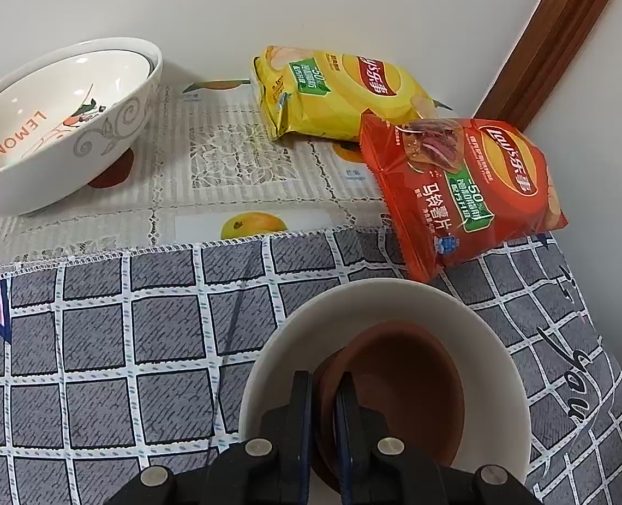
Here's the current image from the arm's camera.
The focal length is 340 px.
| shallower of the yellow crisp packet at <338, 92> and the red crisp packet at <463, 191> | red crisp packet |
| shallower of the point at <372, 420> and the worktop at <54, 354> | point at <372, 420> |
| shallower of the point at <395, 223> and the point at <164, 421> | point at <164, 421> |
| shallower of the point at <232, 116> and the point at <187, 403> | point at <187, 403> |
